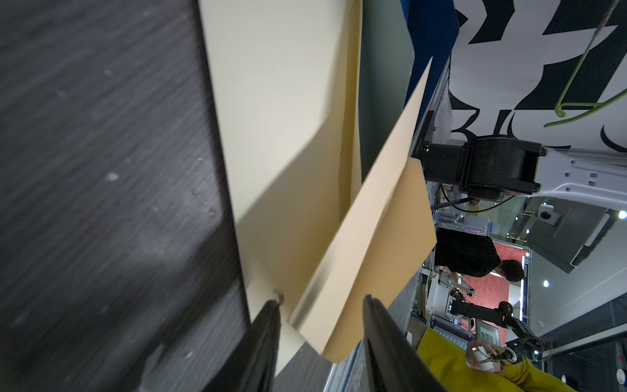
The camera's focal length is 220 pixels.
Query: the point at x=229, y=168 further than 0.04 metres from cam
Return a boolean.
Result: true
